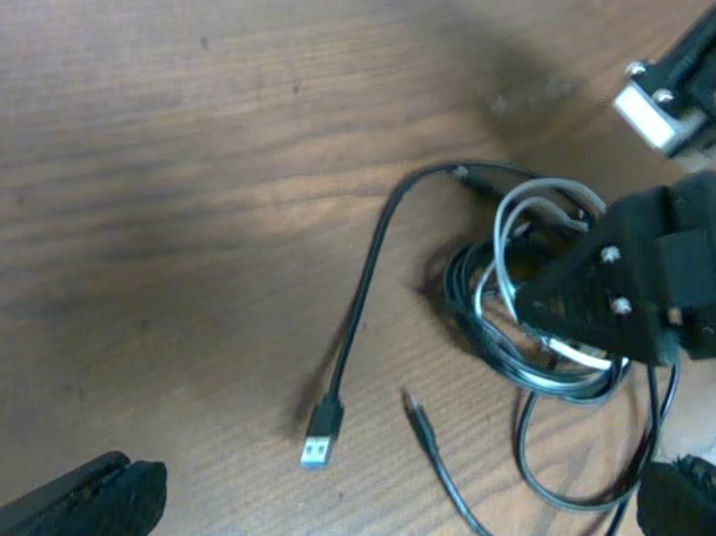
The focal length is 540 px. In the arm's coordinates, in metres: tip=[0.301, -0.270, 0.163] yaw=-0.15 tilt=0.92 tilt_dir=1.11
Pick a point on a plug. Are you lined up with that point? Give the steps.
Plug: at (327, 418)
Where the gripper would land if it went straight down: (258, 514)
Offset right in the image ≈ 0.024 m
Offset up in the image ≈ 0.041 m
Image right, in the arm's axes = (cos(yaw), sin(yaw)) = (cos(-0.15), sin(-0.15)) = (0.989, -0.149)
Image up, in the arm's axes = (-sin(yaw), cos(yaw)) = (0.149, 0.989)
Move = offset right × image right + offset up × image up = 0.024 × (0.989, -0.149) + 0.041 × (0.149, 0.989) = (0.030, 0.037) m
Goal = tip + move = (0.301, -0.270) + (0.030, 0.037) = (0.331, -0.233) m
Distance to move = √(0.030² + 0.037²) = 0.048 m
Lined up (within 0.02 m)? 0.048 ≥ 0.02, so no
